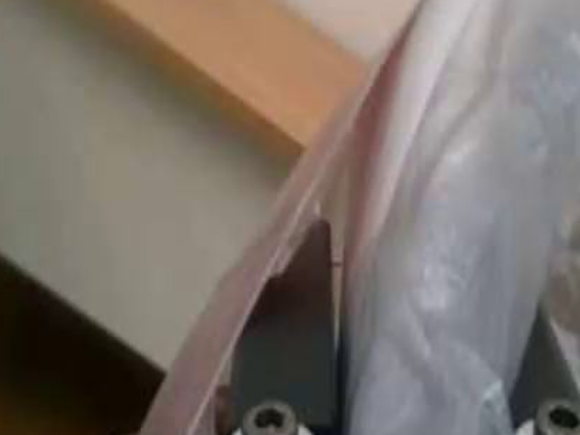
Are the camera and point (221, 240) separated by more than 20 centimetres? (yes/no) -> yes
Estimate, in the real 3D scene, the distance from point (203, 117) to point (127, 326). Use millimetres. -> 132 millimetres
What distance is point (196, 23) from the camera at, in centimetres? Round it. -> 51 centimetres
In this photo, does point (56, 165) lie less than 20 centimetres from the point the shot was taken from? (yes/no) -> no
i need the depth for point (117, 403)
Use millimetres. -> 799 millimetres
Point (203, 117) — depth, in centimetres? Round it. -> 45 centimetres
